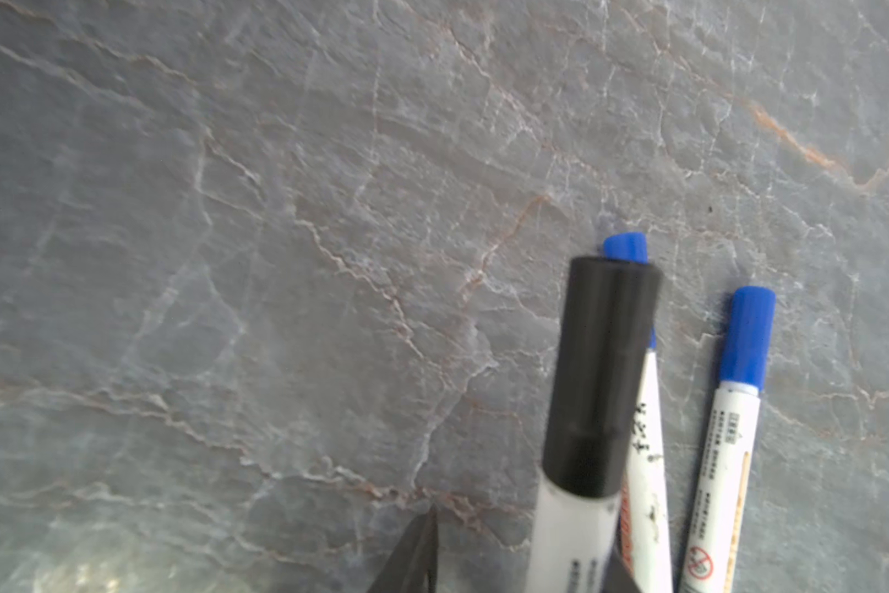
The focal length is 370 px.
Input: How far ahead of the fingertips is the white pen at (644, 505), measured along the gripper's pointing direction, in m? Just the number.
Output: 0.016
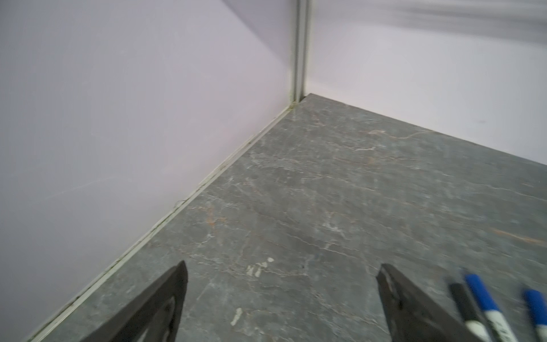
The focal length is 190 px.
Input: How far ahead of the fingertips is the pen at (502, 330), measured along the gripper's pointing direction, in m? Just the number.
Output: 0.042
